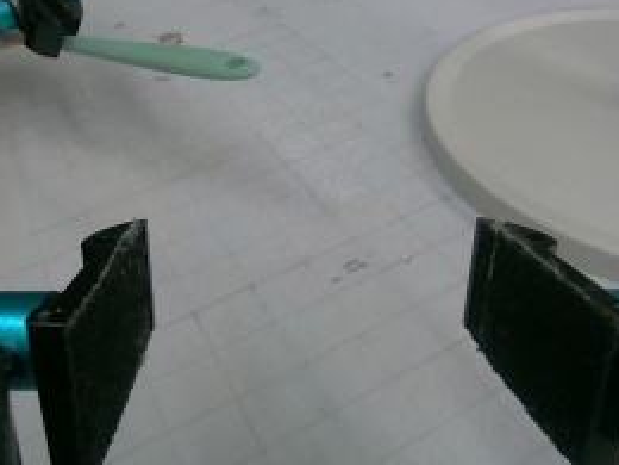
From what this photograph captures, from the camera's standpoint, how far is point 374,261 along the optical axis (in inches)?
8.11

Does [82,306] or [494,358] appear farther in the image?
[494,358]

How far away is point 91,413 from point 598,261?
7.20 inches

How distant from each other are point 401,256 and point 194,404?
0.096 meters

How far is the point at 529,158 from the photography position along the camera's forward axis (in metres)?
0.229

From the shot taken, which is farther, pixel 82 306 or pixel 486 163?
pixel 486 163

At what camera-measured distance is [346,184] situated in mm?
238

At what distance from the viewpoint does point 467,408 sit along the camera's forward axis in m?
0.164

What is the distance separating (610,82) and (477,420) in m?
0.192

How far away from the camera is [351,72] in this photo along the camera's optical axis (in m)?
0.307

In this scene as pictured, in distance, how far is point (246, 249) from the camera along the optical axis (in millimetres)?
213

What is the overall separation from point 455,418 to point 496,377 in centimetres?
2.0

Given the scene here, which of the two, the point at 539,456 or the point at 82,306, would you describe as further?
the point at 539,456

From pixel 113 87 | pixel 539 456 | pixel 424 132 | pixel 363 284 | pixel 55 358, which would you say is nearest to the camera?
pixel 55 358

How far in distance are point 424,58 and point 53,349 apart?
0.294m

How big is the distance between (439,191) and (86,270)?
0.180 m

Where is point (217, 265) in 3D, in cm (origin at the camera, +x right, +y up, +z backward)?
(-3.7, -1.3, -20.7)

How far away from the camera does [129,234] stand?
0.093 meters

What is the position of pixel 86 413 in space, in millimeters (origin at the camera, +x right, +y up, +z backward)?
(-31, -25, -68)

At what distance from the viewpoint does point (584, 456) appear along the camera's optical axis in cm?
7.6

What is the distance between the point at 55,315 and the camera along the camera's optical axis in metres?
0.065

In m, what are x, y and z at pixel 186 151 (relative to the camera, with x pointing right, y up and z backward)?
(-0.063, 0.042, -0.261)

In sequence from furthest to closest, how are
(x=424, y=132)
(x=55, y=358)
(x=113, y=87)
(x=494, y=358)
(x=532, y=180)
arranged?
(x=113, y=87) → (x=424, y=132) → (x=532, y=180) → (x=494, y=358) → (x=55, y=358)
